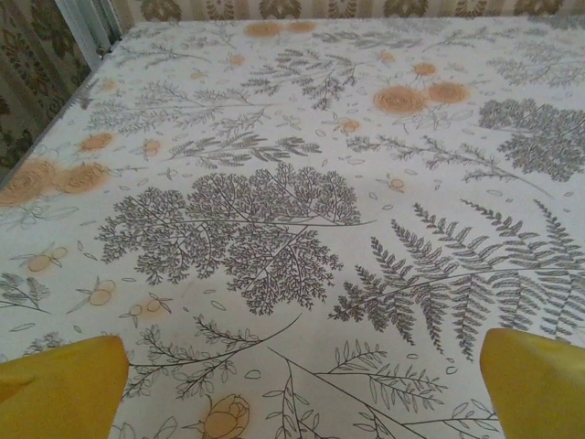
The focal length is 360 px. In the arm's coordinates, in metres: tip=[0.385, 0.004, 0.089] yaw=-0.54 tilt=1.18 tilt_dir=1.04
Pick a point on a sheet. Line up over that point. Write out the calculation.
Sheet: pixel (302, 210)
Going straight down, the gripper lands at: (307, 416)
Error right in the picture: about 0.000 m
Error up in the picture: about 0.111 m
Picture right, in the arm's axes = (cos(yaw), sin(yaw)) = (cos(-0.54), sin(-0.54)) = (0.858, -0.514)
Picture up, in the arm's axes = (-sin(yaw), cos(yaw)) = (0.514, 0.858)
Move = error right * picture right + error up * picture up = 0.000 * (0.858, -0.514) + 0.111 * (0.514, 0.858) = (0.057, 0.095) m
New position = tip + move = (0.385, 0.004) + (0.057, 0.095) = (0.442, 0.099) m
Distance to move = sqrt(0.057^2 + 0.095^2) = 0.111 m
Lined up to begin with (within 0.02 m)? 0.111 >= 0.02, so no
